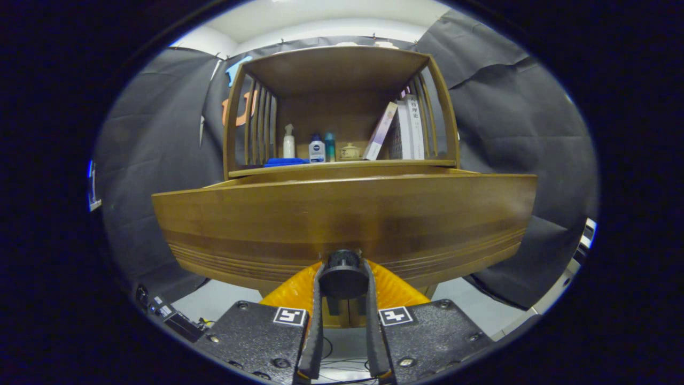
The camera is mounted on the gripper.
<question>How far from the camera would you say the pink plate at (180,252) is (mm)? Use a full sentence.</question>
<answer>I can't find the pink plate in this picture.</answer>
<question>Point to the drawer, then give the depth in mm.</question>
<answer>(342,224), 140 mm</answer>
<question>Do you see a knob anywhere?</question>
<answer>Yes</answer>
